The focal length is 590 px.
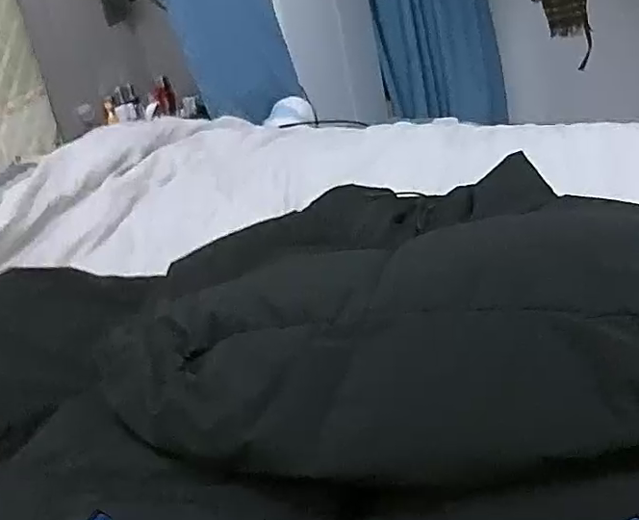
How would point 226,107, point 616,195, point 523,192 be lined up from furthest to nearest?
point 226,107 > point 616,195 > point 523,192

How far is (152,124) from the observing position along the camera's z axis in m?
0.997

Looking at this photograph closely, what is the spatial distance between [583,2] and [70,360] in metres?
1.268

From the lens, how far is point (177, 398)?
0.312 meters

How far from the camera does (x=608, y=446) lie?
8.95 inches

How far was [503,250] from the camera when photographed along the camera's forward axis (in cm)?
29.4

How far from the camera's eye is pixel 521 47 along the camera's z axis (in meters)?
2.034

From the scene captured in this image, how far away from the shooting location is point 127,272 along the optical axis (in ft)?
2.156

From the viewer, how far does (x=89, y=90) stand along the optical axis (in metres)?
1.404

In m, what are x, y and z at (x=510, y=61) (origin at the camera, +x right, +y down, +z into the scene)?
(0.704, -0.772, 2.079)

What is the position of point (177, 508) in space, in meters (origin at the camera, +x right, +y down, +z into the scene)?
(-0.078, 0.130, 0.290)

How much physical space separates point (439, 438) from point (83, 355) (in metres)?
0.315

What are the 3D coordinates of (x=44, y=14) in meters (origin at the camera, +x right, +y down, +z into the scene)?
(-0.662, -0.608, 1.236)

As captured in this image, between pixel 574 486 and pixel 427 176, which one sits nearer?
pixel 574 486

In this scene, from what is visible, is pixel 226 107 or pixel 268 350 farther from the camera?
pixel 226 107

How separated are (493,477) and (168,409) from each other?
0.175 m

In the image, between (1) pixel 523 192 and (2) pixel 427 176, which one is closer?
(1) pixel 523 192

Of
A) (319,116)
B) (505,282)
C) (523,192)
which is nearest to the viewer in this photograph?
(505,282)

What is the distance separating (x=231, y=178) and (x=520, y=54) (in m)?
1.638

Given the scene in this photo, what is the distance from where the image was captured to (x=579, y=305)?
253 mm

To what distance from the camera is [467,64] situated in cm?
203.8

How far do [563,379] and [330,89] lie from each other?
1.561 meters

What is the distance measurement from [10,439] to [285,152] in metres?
0.590
